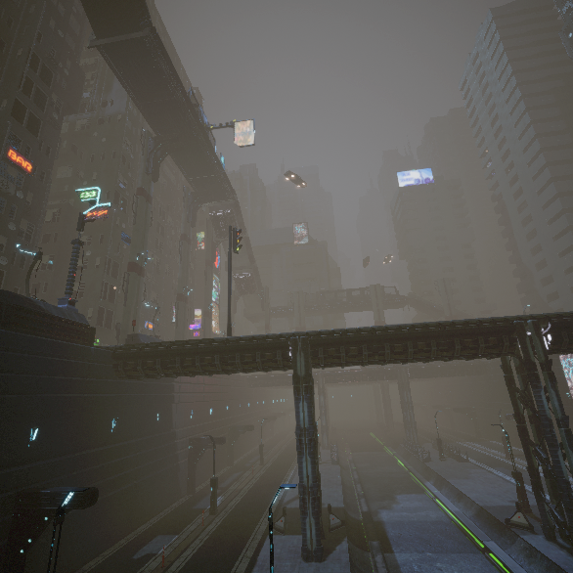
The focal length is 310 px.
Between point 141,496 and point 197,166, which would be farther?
point 197,166

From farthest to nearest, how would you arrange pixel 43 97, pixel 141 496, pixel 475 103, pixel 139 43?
pixel 475 103 > pixel 43 97 > pixel 139 43 > pixel 141 496

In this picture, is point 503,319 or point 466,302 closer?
point 503,319

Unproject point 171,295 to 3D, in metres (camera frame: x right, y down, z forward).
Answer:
(-19.63, 1.67, 53.47)

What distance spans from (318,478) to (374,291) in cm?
5093

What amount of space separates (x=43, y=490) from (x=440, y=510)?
2762 centimetres

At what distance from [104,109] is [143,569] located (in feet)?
166

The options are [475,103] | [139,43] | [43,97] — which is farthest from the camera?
[475,103]

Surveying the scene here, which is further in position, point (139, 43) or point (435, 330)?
point (139, 43)

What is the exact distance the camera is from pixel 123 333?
97.1ft

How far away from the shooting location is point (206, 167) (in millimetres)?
42658

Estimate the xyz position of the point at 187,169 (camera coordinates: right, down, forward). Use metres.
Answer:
(-13.44, -15.75, 42.85)

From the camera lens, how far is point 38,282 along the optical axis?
33.9 meters

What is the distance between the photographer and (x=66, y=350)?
57.0ft

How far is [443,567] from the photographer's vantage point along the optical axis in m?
17.0

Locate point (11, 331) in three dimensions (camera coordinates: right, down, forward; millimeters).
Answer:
(-12805, 2137, 14542)

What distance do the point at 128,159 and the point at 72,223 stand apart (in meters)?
11.5

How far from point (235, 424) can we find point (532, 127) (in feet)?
232

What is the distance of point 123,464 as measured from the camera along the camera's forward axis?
2102 centimetres

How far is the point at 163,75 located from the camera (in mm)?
30613

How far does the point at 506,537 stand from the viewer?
18821 mm

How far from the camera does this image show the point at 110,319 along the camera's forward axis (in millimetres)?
35661

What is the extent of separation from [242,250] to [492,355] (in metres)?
45.5
